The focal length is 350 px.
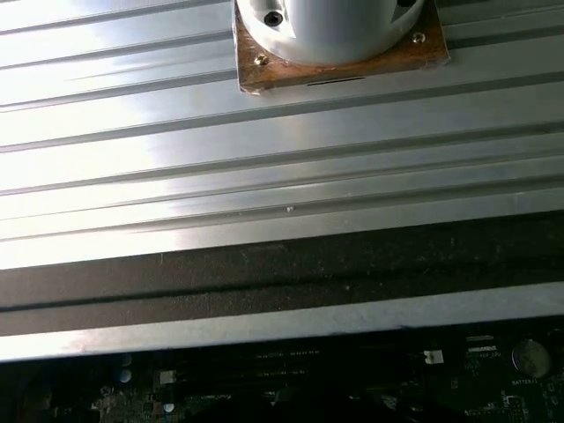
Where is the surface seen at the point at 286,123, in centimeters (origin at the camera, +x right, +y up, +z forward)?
(0.4, 7.1, 26.6)

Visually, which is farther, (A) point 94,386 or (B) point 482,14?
(B) point 482,14

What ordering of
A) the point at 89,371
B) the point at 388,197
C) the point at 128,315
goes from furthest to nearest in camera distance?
the point at 388,197, the point at 89,371, the point at 128,315

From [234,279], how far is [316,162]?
200 mm

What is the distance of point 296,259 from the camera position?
0.215 ft

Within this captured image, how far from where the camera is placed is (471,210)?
0.782ft

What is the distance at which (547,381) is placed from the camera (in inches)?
7.24

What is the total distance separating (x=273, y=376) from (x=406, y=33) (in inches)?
10.23

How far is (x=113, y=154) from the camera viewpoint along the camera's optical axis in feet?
0.901

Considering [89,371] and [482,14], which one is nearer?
[89,371]

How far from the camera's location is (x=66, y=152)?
0.280 metres

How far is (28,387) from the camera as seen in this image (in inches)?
7.21

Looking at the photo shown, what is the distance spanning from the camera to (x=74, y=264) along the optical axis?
0.070 metres

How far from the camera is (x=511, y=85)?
255 millimetres

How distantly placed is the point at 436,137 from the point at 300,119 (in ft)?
0.330

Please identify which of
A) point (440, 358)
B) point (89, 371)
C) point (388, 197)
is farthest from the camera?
point (388, 197)

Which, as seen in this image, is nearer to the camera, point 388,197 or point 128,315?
point 128,315

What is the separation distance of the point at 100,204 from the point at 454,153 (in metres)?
0.265

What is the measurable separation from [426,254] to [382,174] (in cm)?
19.6

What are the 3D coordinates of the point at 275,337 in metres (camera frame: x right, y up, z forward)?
(-0.001, -0.022, 0.065)

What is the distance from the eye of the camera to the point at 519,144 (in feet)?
0.803

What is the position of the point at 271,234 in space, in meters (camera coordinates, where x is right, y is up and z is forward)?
(-0.007, -0.013, 0.248)
